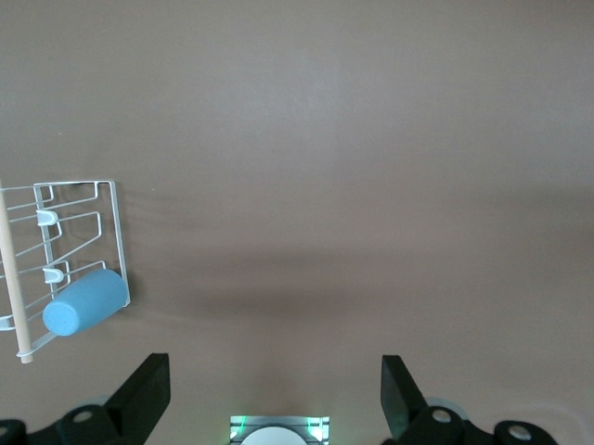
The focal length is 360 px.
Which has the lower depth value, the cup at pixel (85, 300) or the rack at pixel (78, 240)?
The cup.

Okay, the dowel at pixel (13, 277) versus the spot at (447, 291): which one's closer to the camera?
The dowel at pixel (13, 277).

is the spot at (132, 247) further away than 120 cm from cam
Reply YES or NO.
NO.

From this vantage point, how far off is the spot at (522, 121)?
~60.1 cm.

